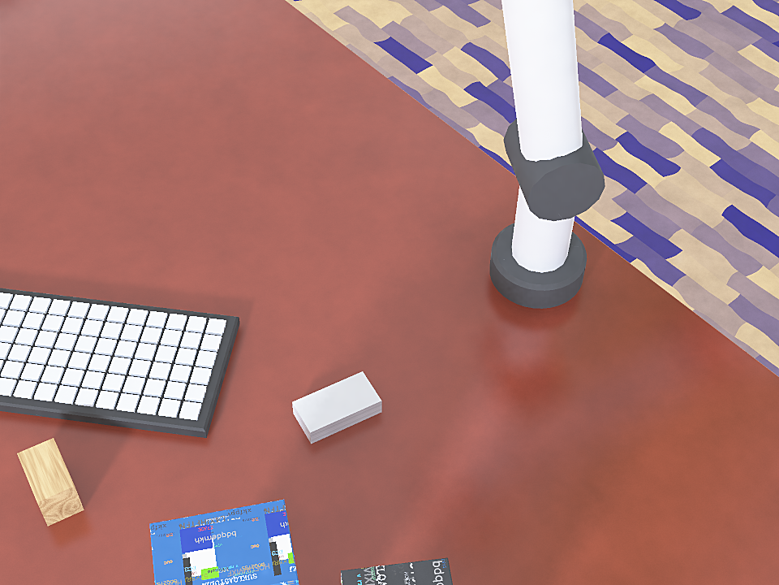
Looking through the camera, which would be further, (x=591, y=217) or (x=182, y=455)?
(x=591, y=217)

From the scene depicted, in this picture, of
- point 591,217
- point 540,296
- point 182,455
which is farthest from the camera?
point 591,217

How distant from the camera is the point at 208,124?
4.282ft

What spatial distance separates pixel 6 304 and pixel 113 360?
12.8 cm

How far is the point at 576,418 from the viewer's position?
106.2 cm

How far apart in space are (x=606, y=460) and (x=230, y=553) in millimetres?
386

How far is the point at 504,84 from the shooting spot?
270.7cm

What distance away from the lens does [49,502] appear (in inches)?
38.12

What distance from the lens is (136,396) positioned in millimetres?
1054

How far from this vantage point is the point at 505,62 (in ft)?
9.048

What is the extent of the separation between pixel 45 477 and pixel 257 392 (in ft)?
0.666

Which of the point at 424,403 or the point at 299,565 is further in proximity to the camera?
the point at 424,403

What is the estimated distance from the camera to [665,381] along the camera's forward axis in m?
1.089

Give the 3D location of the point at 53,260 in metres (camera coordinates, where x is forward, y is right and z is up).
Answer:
(1.178, -0.335, 0.032)

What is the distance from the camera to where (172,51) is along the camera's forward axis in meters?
1.385

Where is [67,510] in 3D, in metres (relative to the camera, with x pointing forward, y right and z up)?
(0.989, -0.269, -0.182)

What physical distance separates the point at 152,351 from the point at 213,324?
2.42 inches

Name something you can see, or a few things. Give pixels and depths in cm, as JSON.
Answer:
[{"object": "block", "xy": [337, 407], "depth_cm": 104.6}]
